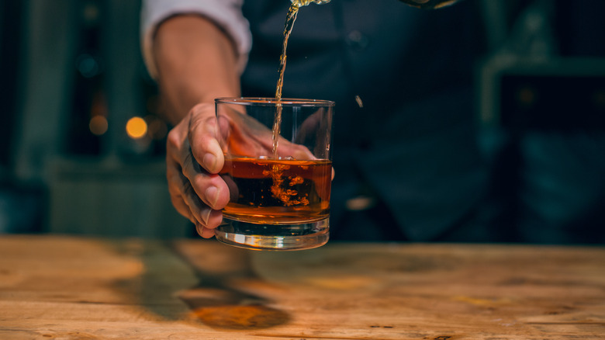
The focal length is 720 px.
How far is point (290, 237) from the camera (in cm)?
47.1
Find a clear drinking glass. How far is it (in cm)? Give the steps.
Position in the image: (275, 172)
Edge pixels: (274, 99), (278, 248)
Size in pixels = √((278 - 274)² + (248 - 99)²) = 149 px
Real size ≈ 9.8 cm
Depth = focal length × real size / size in pixels = 720 × 9.8 / 149 = 47.4 cm
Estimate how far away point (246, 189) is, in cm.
47.2
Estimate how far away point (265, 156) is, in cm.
47.1
